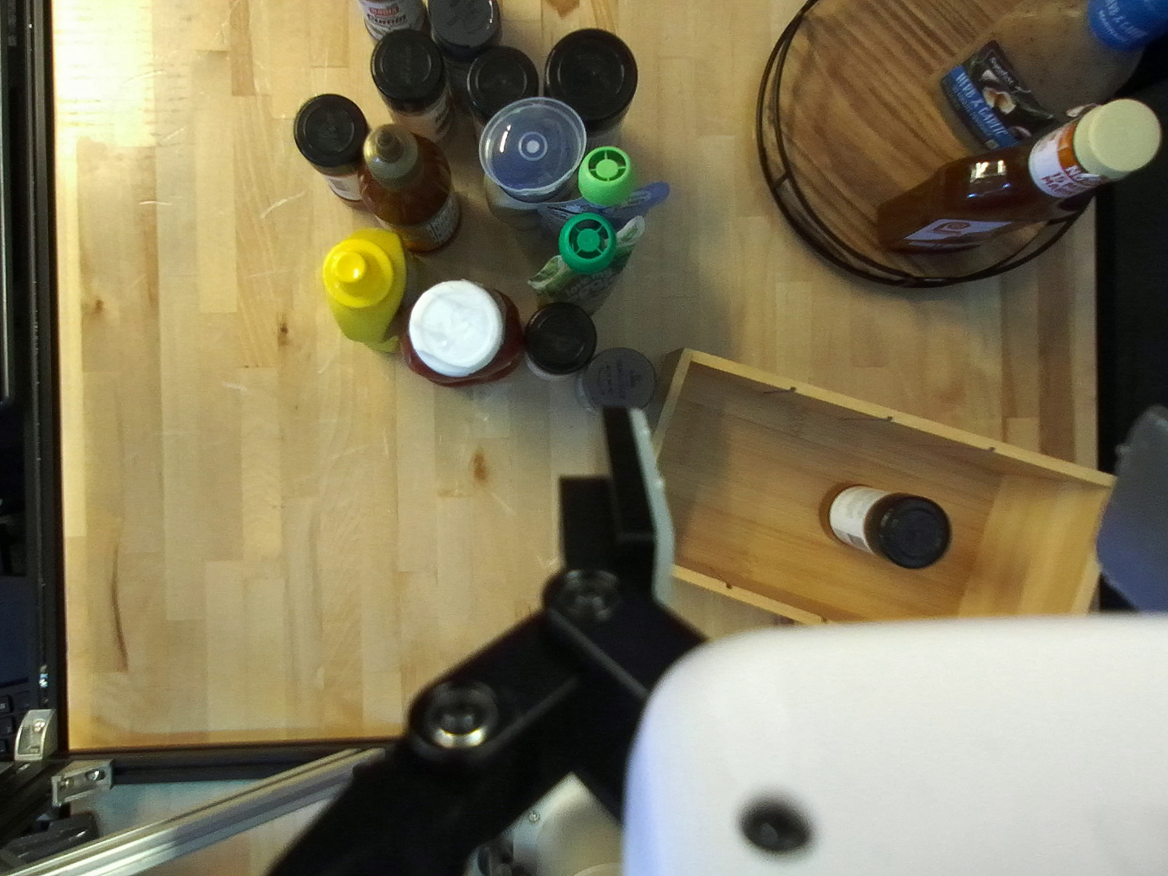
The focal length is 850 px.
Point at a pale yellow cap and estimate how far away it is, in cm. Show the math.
Position in the image: (1118, 126)
Opposite edges: (1100, 106), (1132, 170)
Span in pixels = √((1132 - 1100)² + (170 - 106)²) = 72 px
Physical span ≈ 3.4 cm
Depth = focal length · physical span / span in pixels = 850 · 3.4 / 72 = 40.1 cm
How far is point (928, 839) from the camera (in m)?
0.067
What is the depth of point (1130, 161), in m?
0.402
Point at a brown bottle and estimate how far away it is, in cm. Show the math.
Position in the image: (404, 183)
Opposite edges: (378, 218), (442, 154)
Span in pixels = √((442 - 378)² + (218 - 154)²) = 91 px
Physical span ≈ 5.4 cm
Depth = focal length · physical span / span in pixels = 850 · 5.4 / 91 = 50.4 cm
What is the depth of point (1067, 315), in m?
0.633
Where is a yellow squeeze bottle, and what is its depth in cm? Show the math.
Position in the image: (367, 259)
Opposite edges: (324, 282), (404, 293)
Span in pixels = √((404 - 324)² + (293 - 282)²) = 81 px
Physical span ≈ 4.6 cm
Depth = focal length · physical span / span in pixels = 850 · 4.6 / 81 = 48.3 cm
